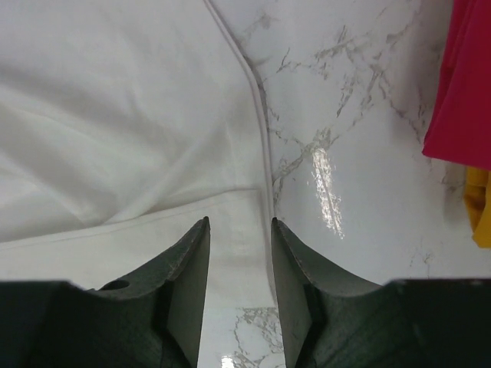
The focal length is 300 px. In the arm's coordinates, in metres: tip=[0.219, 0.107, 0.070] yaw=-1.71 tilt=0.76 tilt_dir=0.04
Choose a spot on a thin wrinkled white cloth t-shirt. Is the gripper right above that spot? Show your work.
Thin wrinkled white cloth t-shirt: at (132, 118)
Going straight down, the gripper lands at: (255, 205)
Offset right in the image ≈ -0.086 m
Offset up in the image ≈ 0.060 m
Image right, in the arm's axes = (cos(yaw), sin(yaw)) = (cos(-1.71), sin(-1.71)) = (-0.139, -0.990)
Image up, in the arm's axes = (-sin(yaw), cos(yaw)) = (0.990, -0.139)
Move = offset right * image right + offset up * image up = -0.086 * (-0.139, -0.990) + 0.060 * (0.990, -0.139) = (0.071, 0.077) m
New position = tip + move = (0.219, 0.107) + (0.071, 0.077) = (0.290, 0.184) m
Distance to move = sqrt(0.071^2 + 0.077^2) = 0.105 m
Lined up (within 0.02 m)? 0.105 >= 0.02, so no
